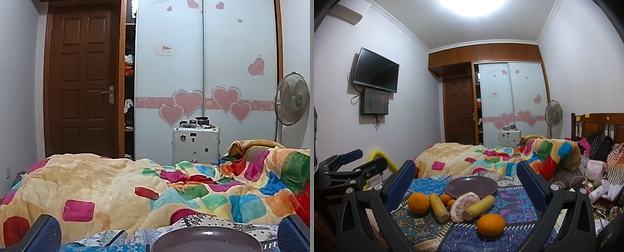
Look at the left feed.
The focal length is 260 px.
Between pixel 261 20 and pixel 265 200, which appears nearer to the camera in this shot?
pixel 265 200

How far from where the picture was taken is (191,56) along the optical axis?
91.00 inches

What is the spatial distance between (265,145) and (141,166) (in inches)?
25.42

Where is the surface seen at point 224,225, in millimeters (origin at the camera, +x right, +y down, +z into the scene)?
(172, 247, 608)

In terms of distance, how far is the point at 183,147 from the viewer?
6.525ft

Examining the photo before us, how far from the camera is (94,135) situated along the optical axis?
9.386ft

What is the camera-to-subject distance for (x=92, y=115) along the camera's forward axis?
2.850 meters

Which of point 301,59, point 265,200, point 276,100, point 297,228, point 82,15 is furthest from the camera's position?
point 82,15

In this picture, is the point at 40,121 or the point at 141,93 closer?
the point at 141,93

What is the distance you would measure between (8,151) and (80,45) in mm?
1408

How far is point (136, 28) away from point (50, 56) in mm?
1150

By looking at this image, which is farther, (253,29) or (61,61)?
(61,61)

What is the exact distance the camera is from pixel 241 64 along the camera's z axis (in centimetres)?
233.4

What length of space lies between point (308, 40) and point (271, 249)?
2068 mm

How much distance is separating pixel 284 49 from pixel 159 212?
2.294 metres

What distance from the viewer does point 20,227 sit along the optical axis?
2.223ft

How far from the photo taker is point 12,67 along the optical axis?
2130 millimetres

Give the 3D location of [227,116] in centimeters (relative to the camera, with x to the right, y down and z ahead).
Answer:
(66.7, -9.3, 235.3)

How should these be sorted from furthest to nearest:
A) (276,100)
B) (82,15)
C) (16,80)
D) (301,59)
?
(82,15) > (16,80) > (301,59) > (276,100)

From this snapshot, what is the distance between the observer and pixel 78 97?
2833mm

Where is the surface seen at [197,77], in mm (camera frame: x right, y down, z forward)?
(380, -444, 2327)

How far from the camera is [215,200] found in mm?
789

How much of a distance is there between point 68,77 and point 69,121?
1.616ft
